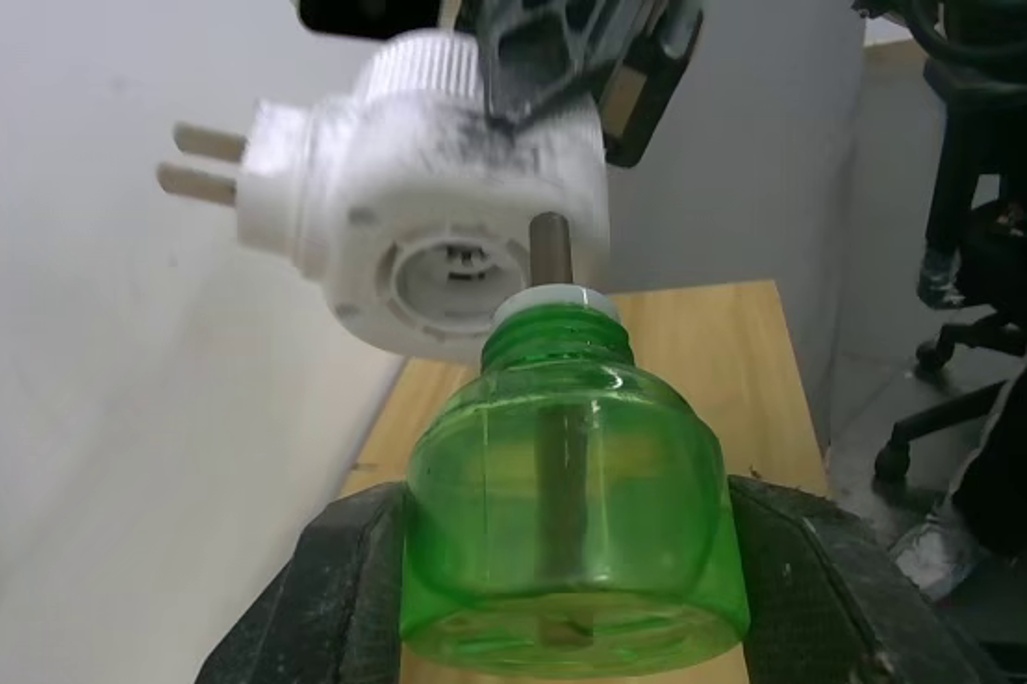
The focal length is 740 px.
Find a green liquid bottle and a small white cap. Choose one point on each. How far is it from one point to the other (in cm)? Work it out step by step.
Green liquid bottle: pixel (571, 547), depth ≈ 8.1 cm
Small white cap: pixel (547, 295), depth ≈ 10.4 cm
Difference across the image ≈ 3.2 cm
Depth difference = 10.4 - 8.1 = 2.3 cm
Distance = √(difference across the image² + depth difference²) = √(3.2² + 2.3²) = 3.9 cm
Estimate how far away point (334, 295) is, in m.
0.138
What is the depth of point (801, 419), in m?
0.426
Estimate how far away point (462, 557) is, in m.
0.085
